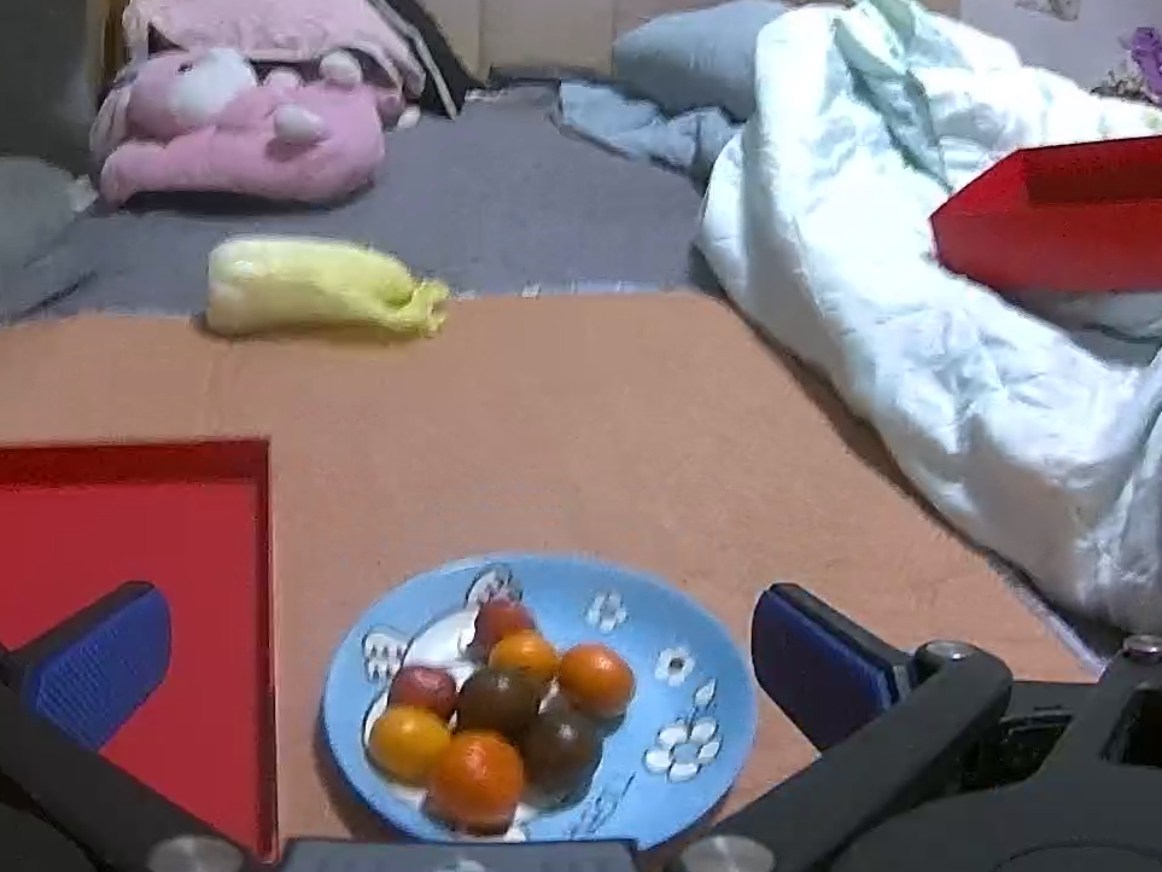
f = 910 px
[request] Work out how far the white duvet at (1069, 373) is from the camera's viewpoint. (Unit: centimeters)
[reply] It's 52.2 cm away.
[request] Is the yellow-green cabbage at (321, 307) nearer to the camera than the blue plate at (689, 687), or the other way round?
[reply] The blue plate.
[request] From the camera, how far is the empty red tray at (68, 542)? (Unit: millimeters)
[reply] Estimated at 517 mm.
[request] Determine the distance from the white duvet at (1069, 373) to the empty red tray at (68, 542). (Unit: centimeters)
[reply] It's about 67.1 cm.
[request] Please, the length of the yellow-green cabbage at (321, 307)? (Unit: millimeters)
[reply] Roughly 215 mm at its longest.
